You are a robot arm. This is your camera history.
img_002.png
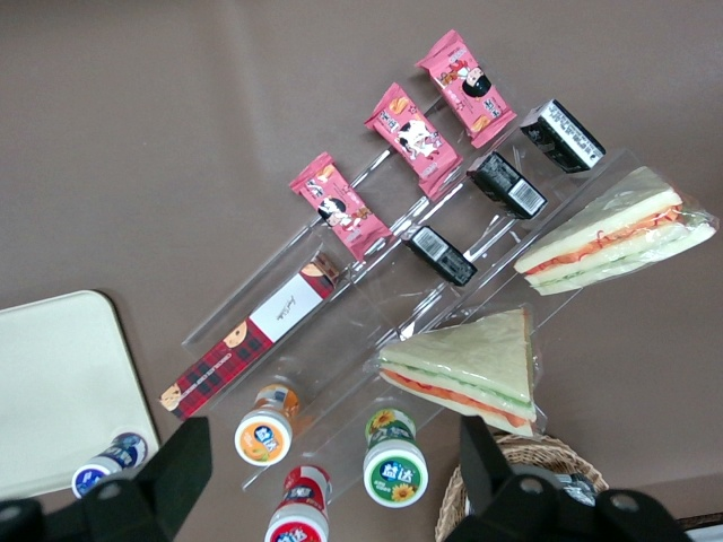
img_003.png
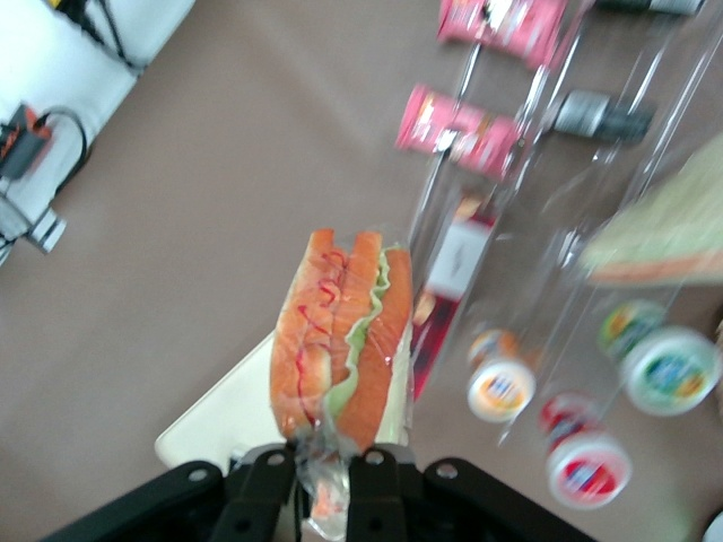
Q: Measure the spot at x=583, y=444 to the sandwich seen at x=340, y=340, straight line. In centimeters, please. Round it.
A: 31
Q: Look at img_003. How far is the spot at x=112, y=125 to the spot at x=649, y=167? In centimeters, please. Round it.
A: 68
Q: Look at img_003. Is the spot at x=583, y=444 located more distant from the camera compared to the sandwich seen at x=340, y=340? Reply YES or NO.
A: YES.
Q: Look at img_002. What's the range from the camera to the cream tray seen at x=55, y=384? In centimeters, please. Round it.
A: 59
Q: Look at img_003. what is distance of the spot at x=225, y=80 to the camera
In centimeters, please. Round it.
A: 55
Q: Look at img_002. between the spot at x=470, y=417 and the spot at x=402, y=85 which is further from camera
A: spot at x=402, y=85
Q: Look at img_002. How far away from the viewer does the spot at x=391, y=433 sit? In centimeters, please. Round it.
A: 40
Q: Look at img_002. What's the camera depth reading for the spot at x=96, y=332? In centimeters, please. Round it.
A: 58
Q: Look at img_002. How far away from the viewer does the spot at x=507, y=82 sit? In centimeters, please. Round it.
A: 54
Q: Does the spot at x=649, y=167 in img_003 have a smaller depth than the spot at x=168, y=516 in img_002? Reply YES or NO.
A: NO.
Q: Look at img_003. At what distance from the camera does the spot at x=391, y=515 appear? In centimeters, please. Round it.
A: 8
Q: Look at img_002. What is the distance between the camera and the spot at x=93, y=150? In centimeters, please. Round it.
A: 56
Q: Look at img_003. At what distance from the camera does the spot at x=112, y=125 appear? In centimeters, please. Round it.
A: 59
